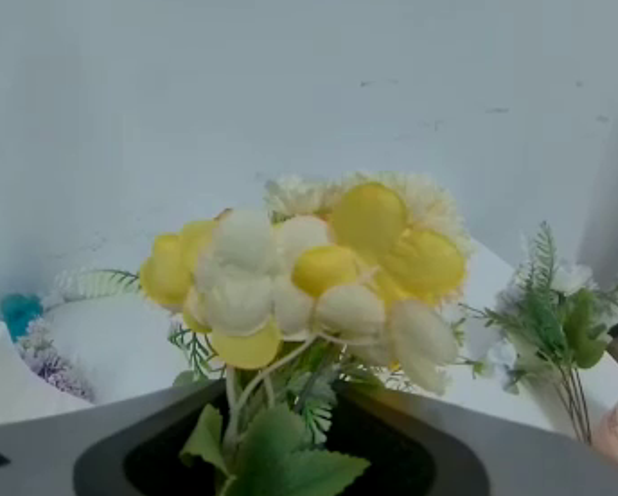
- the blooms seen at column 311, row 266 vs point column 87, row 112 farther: Point column 87, row 112.
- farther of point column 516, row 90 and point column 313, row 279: Point column 516, row 90.
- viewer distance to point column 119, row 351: 37.6 cm.
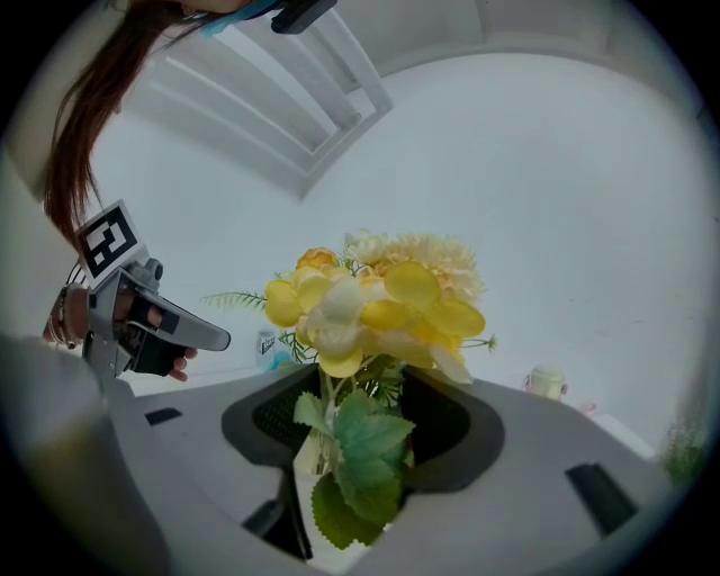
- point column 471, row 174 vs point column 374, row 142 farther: Point column 374, row 142.
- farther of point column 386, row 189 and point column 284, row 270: Point column 284, row 270.
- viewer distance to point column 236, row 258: 56.7 cm.
